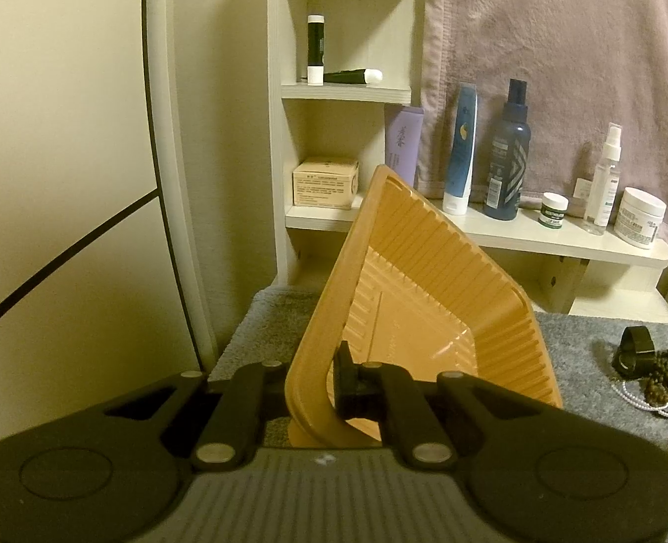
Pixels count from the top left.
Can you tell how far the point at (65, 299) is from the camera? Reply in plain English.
The distance from the camera to the point at (65, 299) comes out to 289 mm.
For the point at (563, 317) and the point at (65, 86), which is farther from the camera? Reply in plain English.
Measured from the camera, the farther of the point at (563, 317) and the point at (65, 86) is the point at (563, 317).
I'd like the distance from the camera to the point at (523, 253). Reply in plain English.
From the lens, the point at (523, 253) is about 441 mm away.
